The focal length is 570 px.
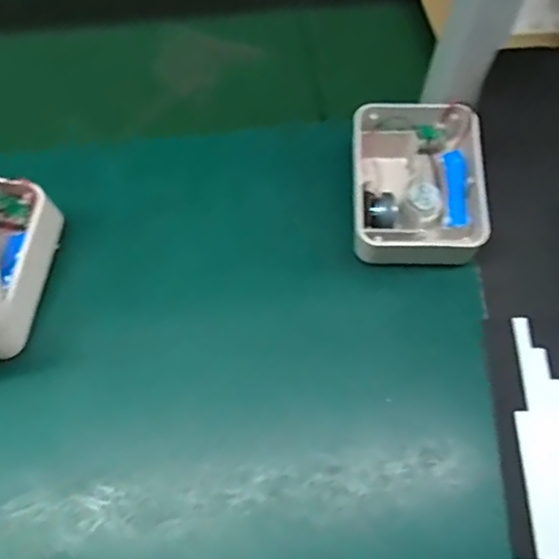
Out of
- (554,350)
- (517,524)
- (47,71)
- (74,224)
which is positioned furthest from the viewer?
(47,71)

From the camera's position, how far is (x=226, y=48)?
68.0 cm

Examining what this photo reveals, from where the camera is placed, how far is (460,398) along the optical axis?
0.444 m

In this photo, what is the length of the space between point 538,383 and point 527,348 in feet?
0.104

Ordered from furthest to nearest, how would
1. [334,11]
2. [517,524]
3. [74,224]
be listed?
[334,11] → [74,224] → [517,524]

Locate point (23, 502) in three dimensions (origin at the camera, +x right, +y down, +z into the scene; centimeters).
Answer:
(-17.4, 15.2, 39.4)

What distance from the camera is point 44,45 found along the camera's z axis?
580 mm

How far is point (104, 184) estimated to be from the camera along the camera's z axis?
0.477 m

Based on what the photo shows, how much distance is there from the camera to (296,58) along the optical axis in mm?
634

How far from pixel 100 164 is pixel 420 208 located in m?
0.263

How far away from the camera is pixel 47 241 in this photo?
450mm

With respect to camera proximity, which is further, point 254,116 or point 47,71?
point 254,116

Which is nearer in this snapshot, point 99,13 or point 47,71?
point 47,71

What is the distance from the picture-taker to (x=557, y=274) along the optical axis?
456 mm

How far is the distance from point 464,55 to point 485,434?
0.288m

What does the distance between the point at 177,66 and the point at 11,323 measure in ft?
1.392

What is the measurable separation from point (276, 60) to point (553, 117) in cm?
31.4

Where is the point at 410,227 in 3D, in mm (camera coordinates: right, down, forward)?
(104, -41, 451)

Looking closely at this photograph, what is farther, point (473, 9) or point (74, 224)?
point (74, 224)

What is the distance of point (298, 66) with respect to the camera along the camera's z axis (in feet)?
2.079

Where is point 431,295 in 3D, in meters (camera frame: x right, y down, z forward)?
(0.123, 0.013, 0.463)

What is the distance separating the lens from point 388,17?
72.3 cm

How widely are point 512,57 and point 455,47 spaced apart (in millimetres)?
58
